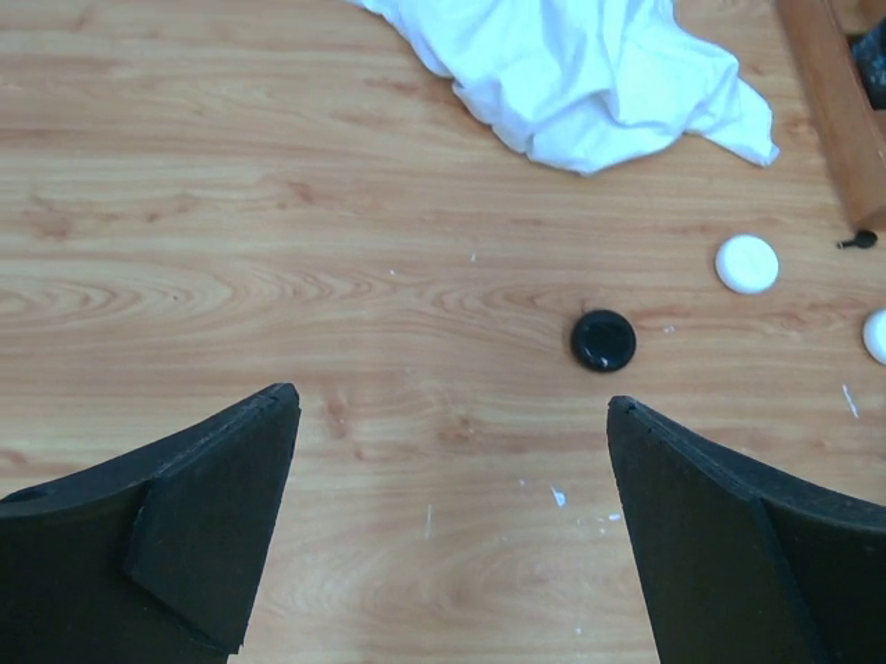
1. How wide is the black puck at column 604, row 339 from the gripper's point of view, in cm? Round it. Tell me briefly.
The width across the black puck at column 604, row 339 works out to 5 centimeters.
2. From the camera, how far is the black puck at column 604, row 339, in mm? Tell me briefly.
From the lens, the black puck at column 604, row 339 is about 401 millimeters away.
